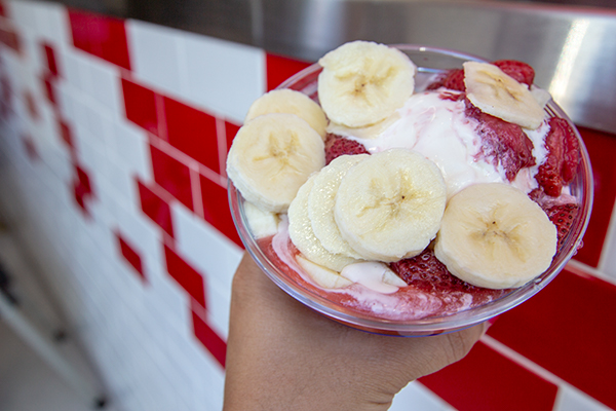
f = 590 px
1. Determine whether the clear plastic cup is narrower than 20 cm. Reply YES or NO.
YES
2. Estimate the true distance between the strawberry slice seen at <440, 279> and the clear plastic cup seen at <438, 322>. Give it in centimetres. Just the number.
1.5
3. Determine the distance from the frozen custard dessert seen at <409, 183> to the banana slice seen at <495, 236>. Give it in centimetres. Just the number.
3.0
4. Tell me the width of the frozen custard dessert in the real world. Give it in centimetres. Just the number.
11.0
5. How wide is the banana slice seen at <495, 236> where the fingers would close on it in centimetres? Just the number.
3.5
